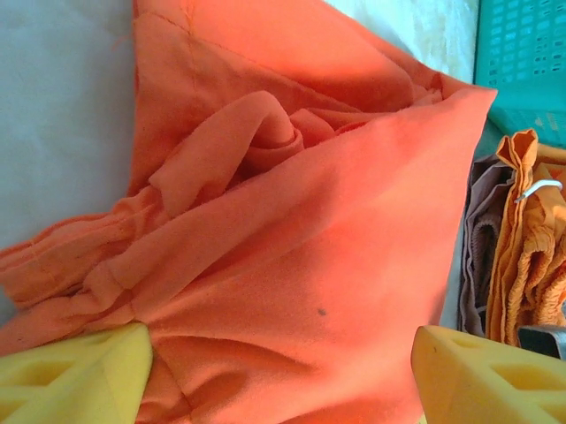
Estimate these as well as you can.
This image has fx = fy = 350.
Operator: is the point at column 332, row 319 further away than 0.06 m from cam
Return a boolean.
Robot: True
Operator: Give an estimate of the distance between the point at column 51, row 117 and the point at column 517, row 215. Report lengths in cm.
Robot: 39 cm
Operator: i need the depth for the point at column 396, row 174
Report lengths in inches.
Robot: 5 in
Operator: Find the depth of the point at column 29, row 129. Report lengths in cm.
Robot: 9 cm
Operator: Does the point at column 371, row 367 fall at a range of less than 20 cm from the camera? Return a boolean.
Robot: True
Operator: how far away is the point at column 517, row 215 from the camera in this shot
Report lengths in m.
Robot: 0.34 m
